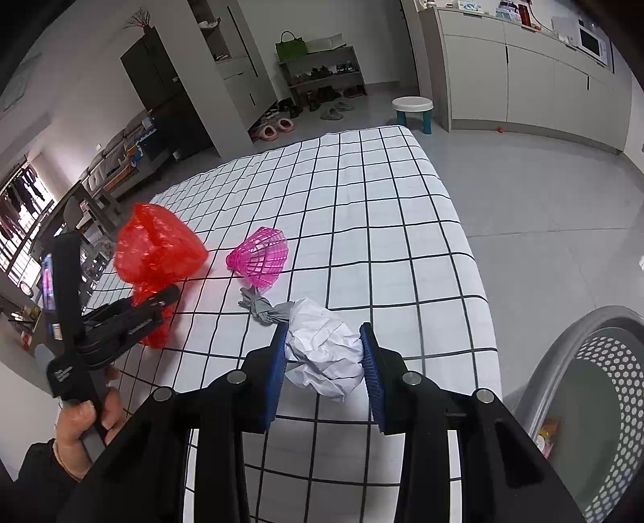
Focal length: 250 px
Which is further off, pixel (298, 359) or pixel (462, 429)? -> Pixel (298, 359) is deeper.
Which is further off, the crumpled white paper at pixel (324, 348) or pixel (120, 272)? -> Pixel (120, 272) is deeper.
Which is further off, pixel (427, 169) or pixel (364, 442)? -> Pixel (427, 169) is deeper.
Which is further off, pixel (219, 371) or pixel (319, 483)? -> Pixel (219, 371) is deeper.
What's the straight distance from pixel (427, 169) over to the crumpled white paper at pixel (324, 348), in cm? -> roughly 29.5 centimetres
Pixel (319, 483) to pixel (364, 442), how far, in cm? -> Roughly 4.5 centimetres in a straight line.
